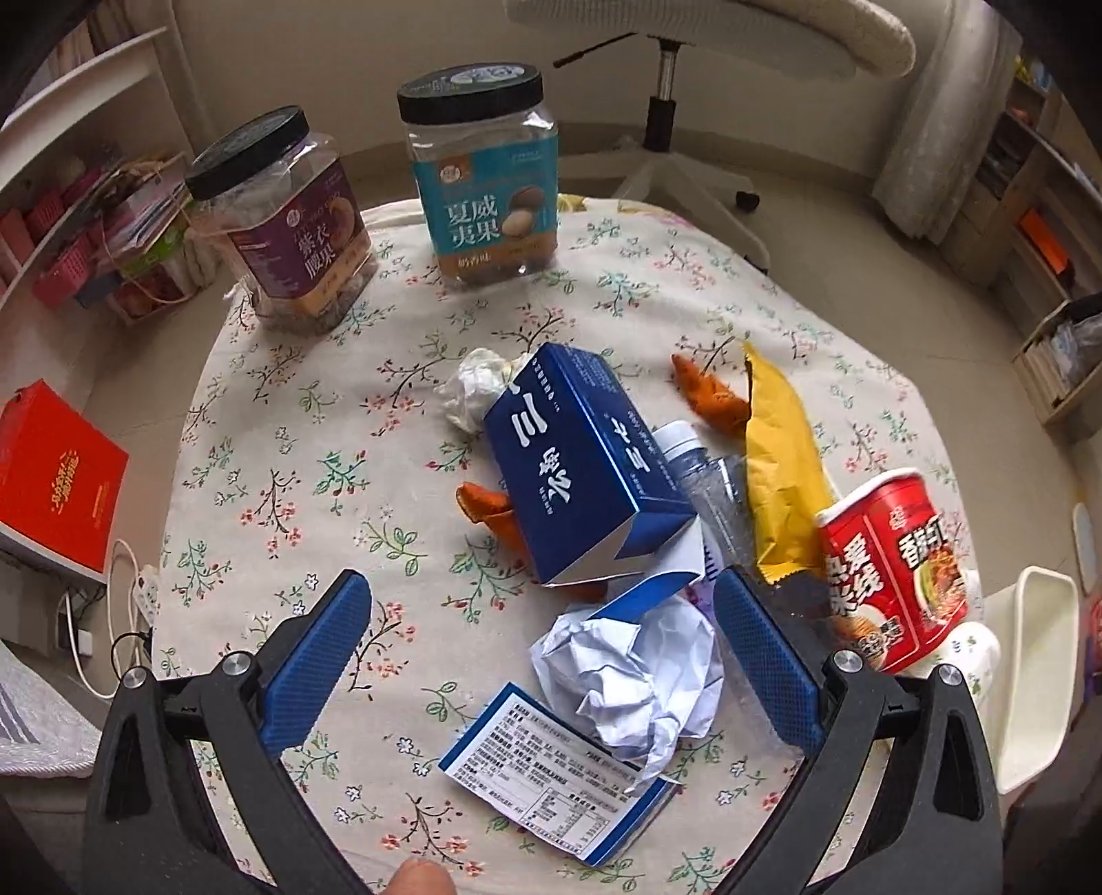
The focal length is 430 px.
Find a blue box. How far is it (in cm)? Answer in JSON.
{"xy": [591, 486], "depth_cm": 16.4}
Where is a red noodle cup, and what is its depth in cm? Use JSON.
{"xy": [897, 582], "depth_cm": 12.7}
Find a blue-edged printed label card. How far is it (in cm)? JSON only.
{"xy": [549, 778], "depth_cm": 14.7}
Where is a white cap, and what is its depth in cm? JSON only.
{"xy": [675, 439], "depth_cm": 19.7}
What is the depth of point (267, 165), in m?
0.167
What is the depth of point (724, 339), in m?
0.268
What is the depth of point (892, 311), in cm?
67.9
